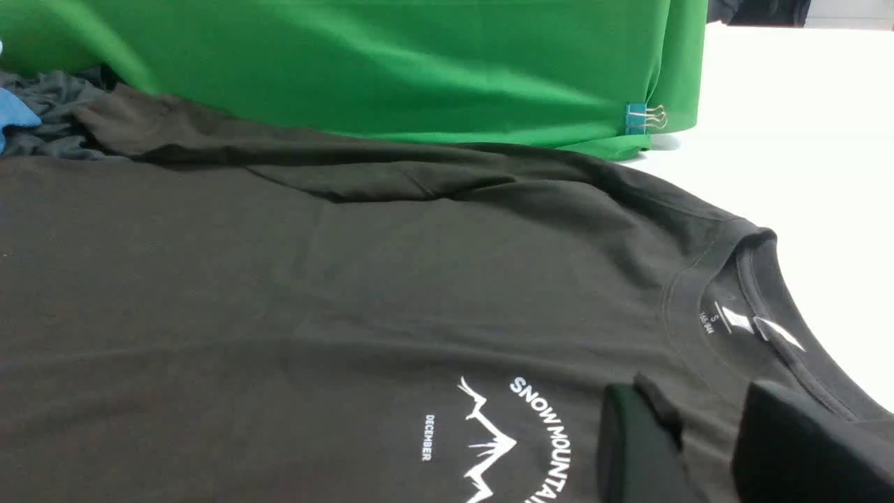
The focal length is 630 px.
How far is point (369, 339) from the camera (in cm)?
39.0
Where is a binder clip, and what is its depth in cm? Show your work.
Location: (647, 119)
Endpoints: (626, 119), (667, 119)
Apparent size = 667 - 626 = 41 px
Actual size ≈ 4.5 cm
Depth = focal length × actual size / apparent size = 630 × 4.5 / 41 = 69.1 cm
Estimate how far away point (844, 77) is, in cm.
85.2
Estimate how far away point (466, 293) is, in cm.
43.3
